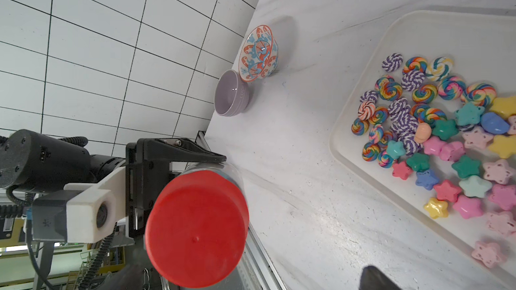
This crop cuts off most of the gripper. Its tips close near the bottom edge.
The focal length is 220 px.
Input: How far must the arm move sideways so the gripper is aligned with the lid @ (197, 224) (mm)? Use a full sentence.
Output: The left-right offset of the lid @ (197, 224) with respect to the end effector is 34 mm left.
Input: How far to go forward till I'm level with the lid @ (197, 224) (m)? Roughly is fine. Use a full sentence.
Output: Moving straight along its axis, the tool tip reaches the level of the lid @ (197, 224) after 0.04 m.
